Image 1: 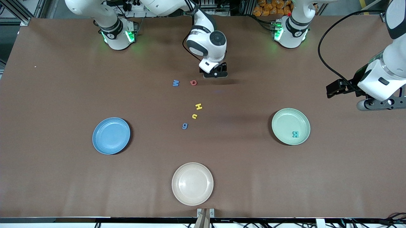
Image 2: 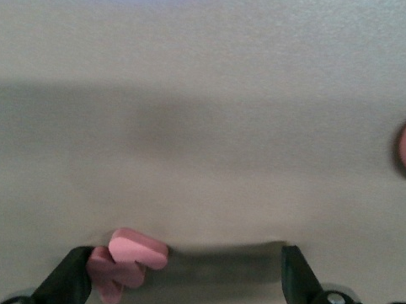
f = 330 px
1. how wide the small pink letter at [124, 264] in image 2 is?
Roughly 3.3 cm
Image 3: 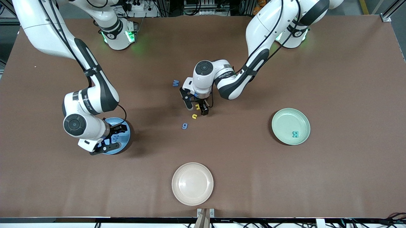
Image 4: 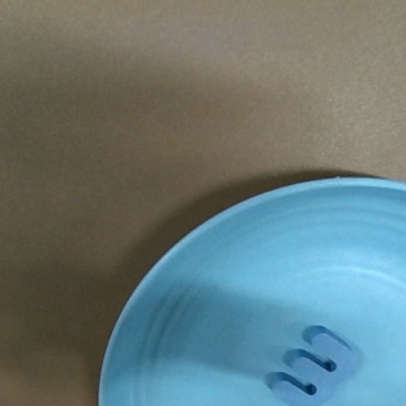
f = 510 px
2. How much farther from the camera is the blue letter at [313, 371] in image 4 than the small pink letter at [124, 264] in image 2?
7.9 cm
